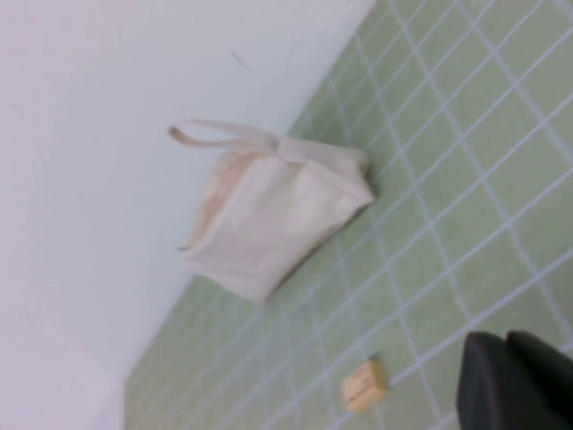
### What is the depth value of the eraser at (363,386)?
About 38.0 centimeters.

